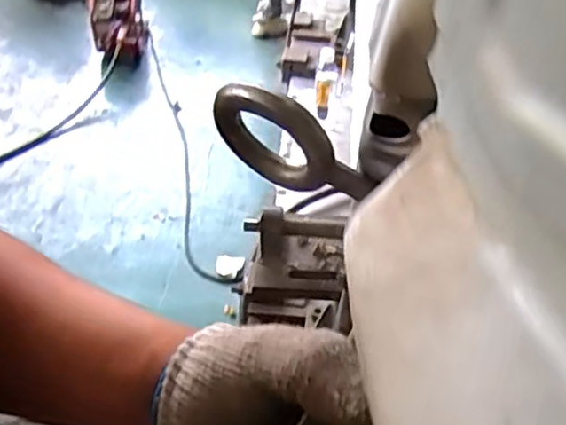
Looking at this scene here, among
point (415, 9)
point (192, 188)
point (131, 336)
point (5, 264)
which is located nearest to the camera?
point (415, 9)

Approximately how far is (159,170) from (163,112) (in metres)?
0.41

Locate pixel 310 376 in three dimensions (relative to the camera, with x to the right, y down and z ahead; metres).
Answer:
(0.011, 0.062, 0.245)

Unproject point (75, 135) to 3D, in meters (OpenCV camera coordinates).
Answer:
(-0.793, -0.293, 2.600)

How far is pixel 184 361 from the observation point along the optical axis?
30.8cm

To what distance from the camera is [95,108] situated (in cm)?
279.4

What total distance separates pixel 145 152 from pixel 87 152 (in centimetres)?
21.3

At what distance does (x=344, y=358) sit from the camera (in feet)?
0.82

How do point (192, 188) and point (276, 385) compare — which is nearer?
point (276, 385)

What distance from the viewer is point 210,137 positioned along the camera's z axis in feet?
8.32

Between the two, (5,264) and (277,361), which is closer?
(277,361)

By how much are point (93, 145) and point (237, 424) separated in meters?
2.46

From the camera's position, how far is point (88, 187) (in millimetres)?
2420

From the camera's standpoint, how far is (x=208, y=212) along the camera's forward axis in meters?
2.29

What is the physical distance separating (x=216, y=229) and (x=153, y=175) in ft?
1.27

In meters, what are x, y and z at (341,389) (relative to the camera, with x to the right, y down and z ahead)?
(0.021, 0.066, 0.239)

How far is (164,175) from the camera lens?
246.6 centimetres

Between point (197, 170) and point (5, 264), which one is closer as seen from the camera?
point (5, 264)

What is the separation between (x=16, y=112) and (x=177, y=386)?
8.646 feet

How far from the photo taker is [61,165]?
8.210 feet

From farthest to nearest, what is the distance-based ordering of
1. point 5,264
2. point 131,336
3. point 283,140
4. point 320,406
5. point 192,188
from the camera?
point 192,188 > point 283,140 > point 5,264 > point 131,336 > point 320,406

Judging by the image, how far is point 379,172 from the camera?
1.043 feet

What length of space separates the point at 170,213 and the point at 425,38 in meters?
2.09
